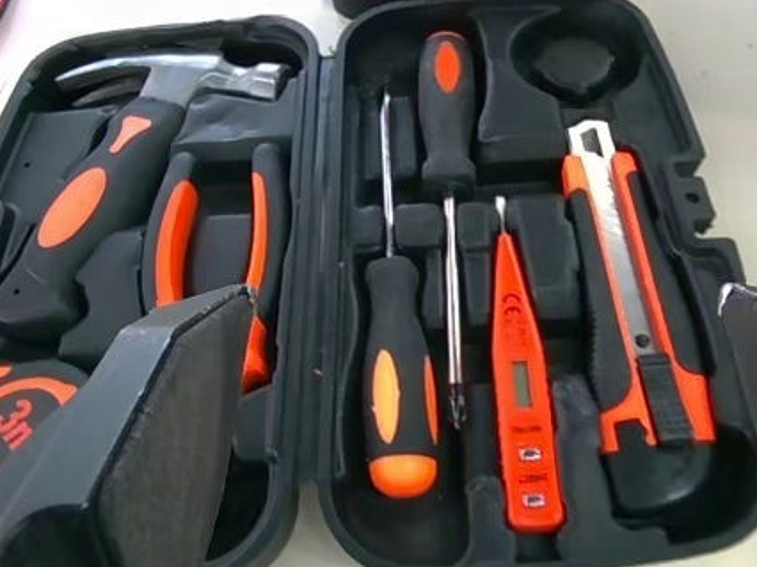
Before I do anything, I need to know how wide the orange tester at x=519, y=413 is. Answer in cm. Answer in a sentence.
A gripper closing on the orange tester at x=519, y=413 needs an opening of about 1.8 centimeters.
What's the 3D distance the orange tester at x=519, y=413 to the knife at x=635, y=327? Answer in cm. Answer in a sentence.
In the real scene, the orange tester at x=519, y=413 and the knife at x=635, y=327 are separated by 5.1 centimeters, point to point.
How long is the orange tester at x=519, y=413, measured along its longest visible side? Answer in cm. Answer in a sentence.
The overall length of the orange tester at x=519, y=413 works out to 10.2 centimeters.
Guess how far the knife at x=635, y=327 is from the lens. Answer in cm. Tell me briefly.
The depth of the knife at x=635, y=327 is 23.4 centimeters.
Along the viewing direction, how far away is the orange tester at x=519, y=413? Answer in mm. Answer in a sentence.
From where the picture was taken, the orange tester at x=519, y=413 is about 217 millimeters away.
